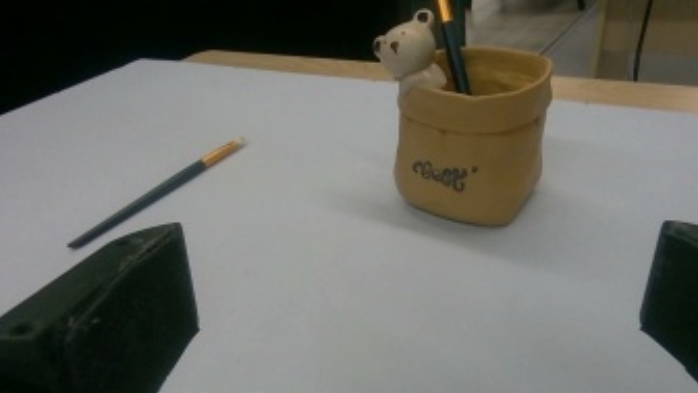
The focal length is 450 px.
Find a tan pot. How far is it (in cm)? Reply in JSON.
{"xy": [470, 136], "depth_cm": 22.0}
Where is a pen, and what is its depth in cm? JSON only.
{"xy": [451, 40], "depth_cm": 25.1}
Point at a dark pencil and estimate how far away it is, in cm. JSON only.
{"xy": [179, 179], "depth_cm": 33.9}
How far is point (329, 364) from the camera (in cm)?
19.6
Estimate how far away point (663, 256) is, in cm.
8.1
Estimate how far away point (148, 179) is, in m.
0.35
